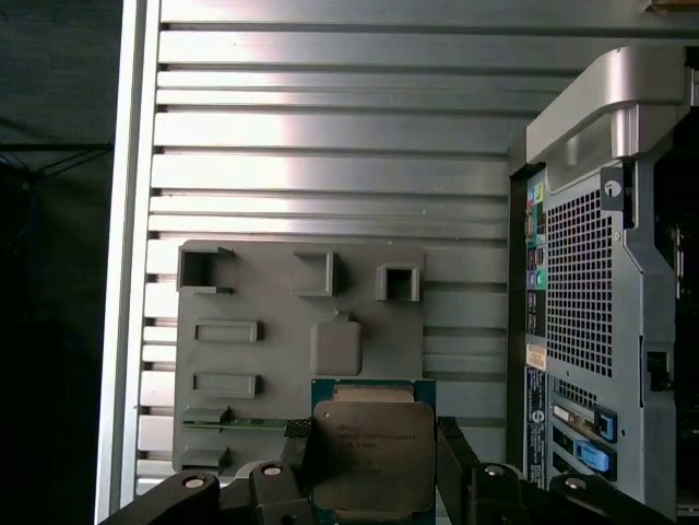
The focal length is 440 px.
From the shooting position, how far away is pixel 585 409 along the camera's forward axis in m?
0.290

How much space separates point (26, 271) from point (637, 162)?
4.904ft

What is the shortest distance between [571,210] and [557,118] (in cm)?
6.2

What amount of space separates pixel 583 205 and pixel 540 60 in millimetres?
195

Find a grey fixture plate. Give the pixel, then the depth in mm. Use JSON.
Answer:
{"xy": [296, 362], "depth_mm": 382}

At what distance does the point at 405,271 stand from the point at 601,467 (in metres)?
0.184

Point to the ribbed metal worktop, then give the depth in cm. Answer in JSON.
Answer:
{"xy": [328, 130], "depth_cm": 39.9}

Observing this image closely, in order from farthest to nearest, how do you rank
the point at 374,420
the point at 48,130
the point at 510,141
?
the point at 48,130 → the point at 510,141 → the point at 374,420

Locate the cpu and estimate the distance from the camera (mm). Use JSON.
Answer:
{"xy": [368, 464], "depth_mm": 151}

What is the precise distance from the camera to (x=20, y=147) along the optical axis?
3.315 feet

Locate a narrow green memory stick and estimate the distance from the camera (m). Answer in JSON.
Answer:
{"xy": [235, 423], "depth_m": 0.366}

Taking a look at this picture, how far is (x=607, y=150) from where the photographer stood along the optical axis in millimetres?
247

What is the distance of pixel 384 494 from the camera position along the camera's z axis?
0.491ft

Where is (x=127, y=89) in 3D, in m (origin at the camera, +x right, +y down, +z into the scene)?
(-0.208, -0.168, 0.405)

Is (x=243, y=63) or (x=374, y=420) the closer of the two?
(x=374, y=420)

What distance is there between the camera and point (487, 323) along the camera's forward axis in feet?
1.266

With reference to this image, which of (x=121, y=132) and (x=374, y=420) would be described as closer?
(x=374, y=420)

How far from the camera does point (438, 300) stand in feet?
1.273

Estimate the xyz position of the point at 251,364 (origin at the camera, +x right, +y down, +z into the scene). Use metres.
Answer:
(-0.084, 0.086, 0.382)

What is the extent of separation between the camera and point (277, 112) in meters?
0.402

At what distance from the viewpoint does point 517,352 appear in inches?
14.45
